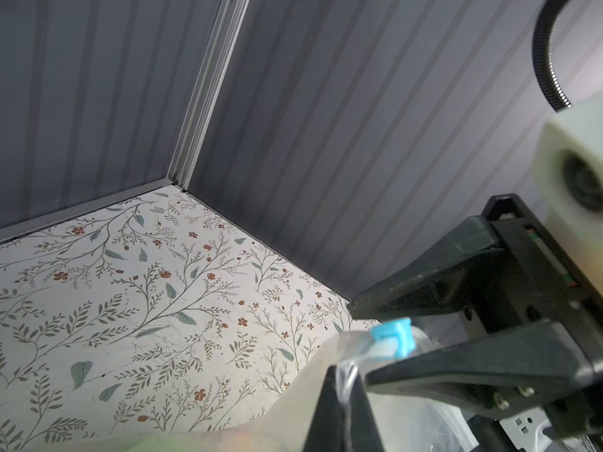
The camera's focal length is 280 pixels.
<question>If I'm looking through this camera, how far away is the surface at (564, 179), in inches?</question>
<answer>Depth: 3.3 inches.</answer>
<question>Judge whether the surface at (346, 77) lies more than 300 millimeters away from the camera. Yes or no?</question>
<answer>yes</answer>
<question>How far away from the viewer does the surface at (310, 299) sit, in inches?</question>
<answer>Around 24.6 inches.</answer>
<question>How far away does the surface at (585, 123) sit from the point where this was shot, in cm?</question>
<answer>Around 7.0 centimeters.</answer>
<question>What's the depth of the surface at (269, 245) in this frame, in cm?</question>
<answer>It's about 78.2 centimeters away.</answer>
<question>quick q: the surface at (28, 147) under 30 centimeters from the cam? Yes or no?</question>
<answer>no</answer>
